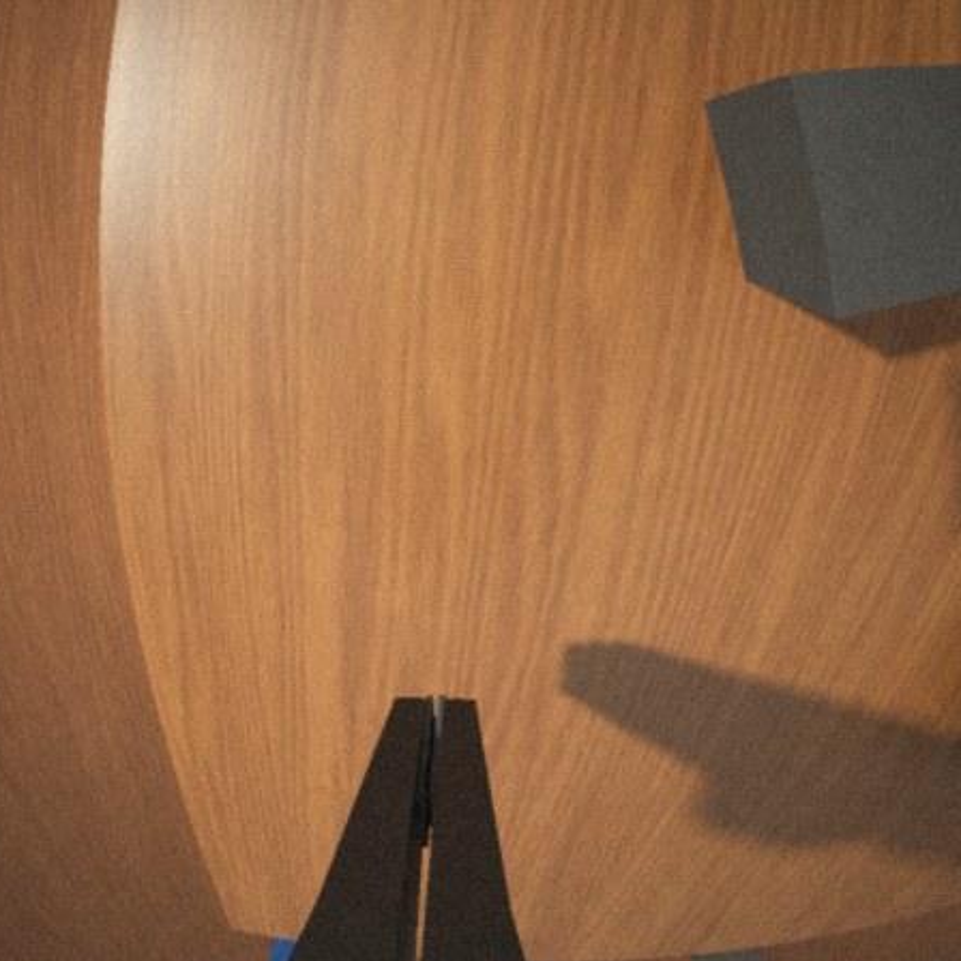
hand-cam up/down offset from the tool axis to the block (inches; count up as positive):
+4
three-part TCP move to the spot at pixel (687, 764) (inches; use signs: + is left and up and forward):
(-3, -3, +2)
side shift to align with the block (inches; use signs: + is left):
-3
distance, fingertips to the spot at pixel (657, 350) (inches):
4
